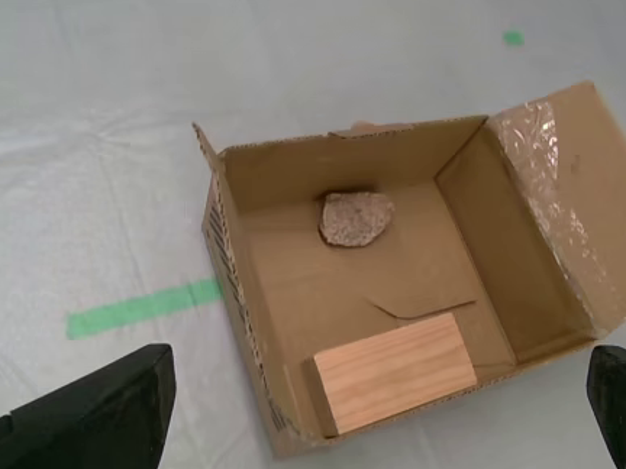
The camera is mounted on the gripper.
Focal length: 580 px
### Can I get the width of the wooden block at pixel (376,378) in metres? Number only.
0.061

